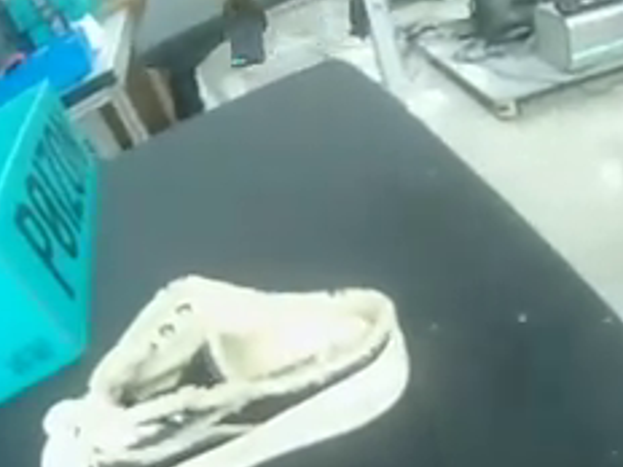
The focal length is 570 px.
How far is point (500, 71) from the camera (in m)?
1.98
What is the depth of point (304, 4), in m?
1.23
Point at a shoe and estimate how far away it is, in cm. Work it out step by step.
Position in the image: (280, 358)
Edge pixels: (166, 289), (251, 465)
Apparent span = √((251 - 166)² + (465 - 289)²) = 195 px
Actual span ≈ 12.2 cm
Distance = focal length × actual span / apparent span = 570 × 12.2 / 195 = 35.7 cm
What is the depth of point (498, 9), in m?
2.08
